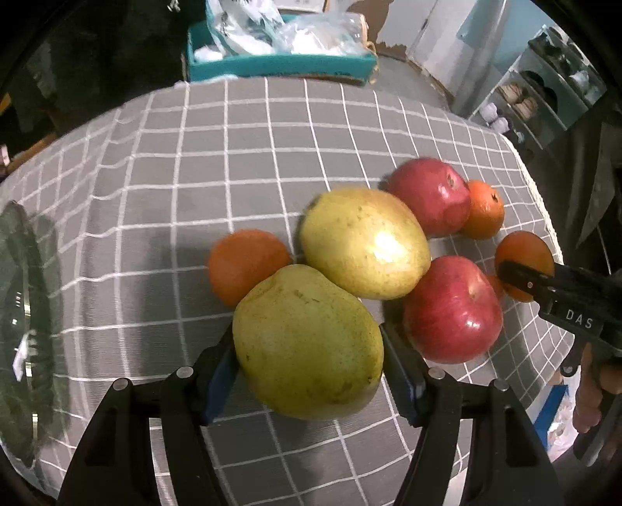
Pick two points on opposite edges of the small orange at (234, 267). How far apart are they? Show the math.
True size ≈ 4.4 cm
Edge pixels: (211, 285), (275, 236)
Apparent size = √((275 − 211)² + (285 − 236)²) = 81 px
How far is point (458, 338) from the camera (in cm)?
11.1
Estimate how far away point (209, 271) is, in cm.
12.0
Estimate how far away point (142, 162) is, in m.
0.144
